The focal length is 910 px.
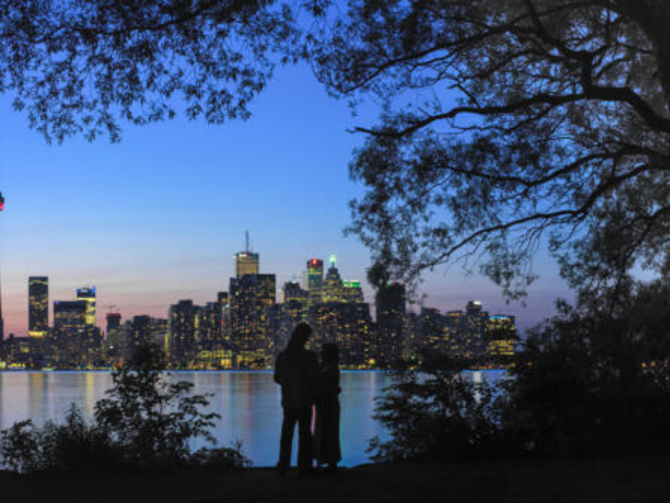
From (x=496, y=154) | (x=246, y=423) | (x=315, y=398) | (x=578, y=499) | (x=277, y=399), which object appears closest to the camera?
(x=578, y=499)

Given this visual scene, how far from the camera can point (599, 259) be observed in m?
14.3

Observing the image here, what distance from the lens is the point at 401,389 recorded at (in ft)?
39.8

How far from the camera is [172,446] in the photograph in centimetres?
1078

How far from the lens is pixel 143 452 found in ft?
34.3

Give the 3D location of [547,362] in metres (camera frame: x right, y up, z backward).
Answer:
(2.57, -1.37, -11.77)

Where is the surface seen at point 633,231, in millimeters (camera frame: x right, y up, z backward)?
(4422, 305, -14598)

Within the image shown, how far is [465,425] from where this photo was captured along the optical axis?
1156 centimetres

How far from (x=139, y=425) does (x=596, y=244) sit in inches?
295

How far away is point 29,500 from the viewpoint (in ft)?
26.6

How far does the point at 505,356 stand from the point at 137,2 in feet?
21.2

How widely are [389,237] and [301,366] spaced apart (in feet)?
11.3

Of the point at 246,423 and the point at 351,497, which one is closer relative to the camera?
the point at 351,497

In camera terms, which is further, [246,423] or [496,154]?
[246,423]

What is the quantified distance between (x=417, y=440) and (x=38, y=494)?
511 centimetres

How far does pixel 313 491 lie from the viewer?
27.7 feet

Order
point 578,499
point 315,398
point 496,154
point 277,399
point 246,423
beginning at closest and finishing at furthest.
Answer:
point 578,499
point 315,398
point 496,154
point 246,423
point 277,399

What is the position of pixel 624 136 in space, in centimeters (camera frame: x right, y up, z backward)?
(405, 164, -1376)

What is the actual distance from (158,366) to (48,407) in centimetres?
6010

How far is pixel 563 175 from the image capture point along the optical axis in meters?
12.0

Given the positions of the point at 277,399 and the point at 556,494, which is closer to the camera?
the point at 556,494

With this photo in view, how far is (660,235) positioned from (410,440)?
19.6 ft

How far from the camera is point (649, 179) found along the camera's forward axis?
1509cm
